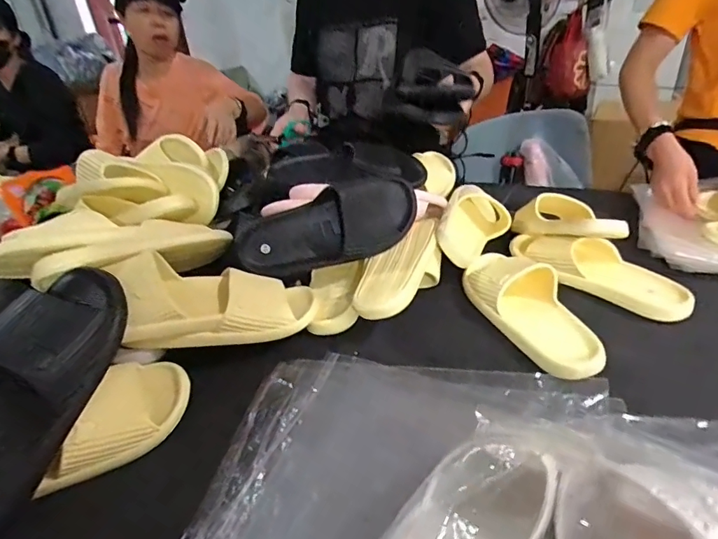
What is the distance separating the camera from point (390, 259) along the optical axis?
689mm

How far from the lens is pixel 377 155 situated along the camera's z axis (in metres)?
0.746

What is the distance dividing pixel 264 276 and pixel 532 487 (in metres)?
0.451

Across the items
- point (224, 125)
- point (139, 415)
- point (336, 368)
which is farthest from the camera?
point (224, 125)

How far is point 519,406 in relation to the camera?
19.31 inches

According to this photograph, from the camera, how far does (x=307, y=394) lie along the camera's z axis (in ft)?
1.760

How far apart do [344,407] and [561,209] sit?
49.8cm

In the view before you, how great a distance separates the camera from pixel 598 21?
230.7 centimetres

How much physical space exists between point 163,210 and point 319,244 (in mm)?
229

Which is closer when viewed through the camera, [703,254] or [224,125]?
[703,254]

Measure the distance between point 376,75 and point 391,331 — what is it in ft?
2.166

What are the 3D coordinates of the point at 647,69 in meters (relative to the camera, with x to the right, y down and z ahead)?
(0.563, -0.391, 0.886)

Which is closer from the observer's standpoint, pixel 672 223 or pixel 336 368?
pixel 336 368

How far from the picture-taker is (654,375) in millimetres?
577

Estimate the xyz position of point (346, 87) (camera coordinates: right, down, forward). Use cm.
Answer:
(-2.9, -42.7, 106.7)

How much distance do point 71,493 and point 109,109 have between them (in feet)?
4.233

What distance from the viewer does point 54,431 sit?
1.430ft

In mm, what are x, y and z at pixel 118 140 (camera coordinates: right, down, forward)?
(-785, -420, 1479)

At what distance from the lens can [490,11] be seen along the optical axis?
250.7cm

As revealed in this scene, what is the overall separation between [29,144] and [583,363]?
227.3 cm

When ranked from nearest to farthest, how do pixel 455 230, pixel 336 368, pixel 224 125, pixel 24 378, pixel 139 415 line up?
pixel 24 378 < pixel 139 415 < pixel 336 368 < pixel 455 230 < pixel 224 125

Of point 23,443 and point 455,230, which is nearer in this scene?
point 23,443

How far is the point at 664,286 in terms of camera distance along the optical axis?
632 millimetres
